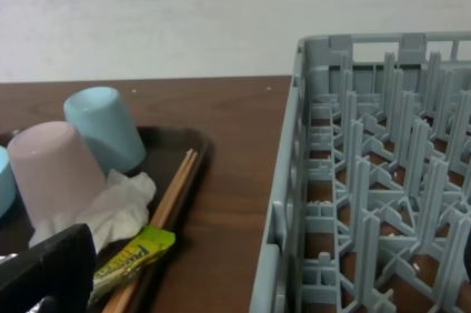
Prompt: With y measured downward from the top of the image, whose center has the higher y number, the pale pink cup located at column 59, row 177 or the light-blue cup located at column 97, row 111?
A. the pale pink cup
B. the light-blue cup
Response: A.

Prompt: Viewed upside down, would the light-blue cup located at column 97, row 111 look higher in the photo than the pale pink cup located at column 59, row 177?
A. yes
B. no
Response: B.

